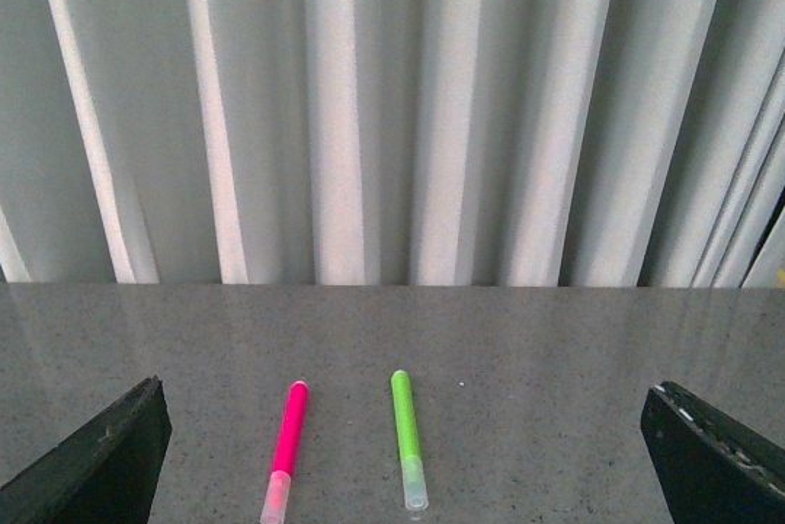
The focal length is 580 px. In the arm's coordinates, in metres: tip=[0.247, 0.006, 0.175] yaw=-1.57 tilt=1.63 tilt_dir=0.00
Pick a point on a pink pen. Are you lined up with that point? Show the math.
Pink pen: pixel (287, 446)
Spot straight below the gripper: below the image
Offset right in the image ≈ -0.062 m
Offset up in the image ≈ 0.250 m
Image right, in the arm's axes = (cos(yaw), sin(yaw)) = (cos(-1.57), sin(-1.57)) = (0.001, -1.000)
Image up, in the arm's axes = (-sin(yaw), cos(yaw)) = (1.000, 0.001)
Move = offset right × image right + offset up × image up = -0.062 × (0.001, -1.000) + 0.250 × (1.000, 0.001) = (0.250, 0.062) m
Goal = tip + move = (0.247, 0.006) + (0.250, 0.062) = (0.497, 0.068) m
Distance to move = √(0.250² + 0.062²) = 0.258 m
Lined up (within 0.02 m)? 0.258 ≥ 0.02, so no
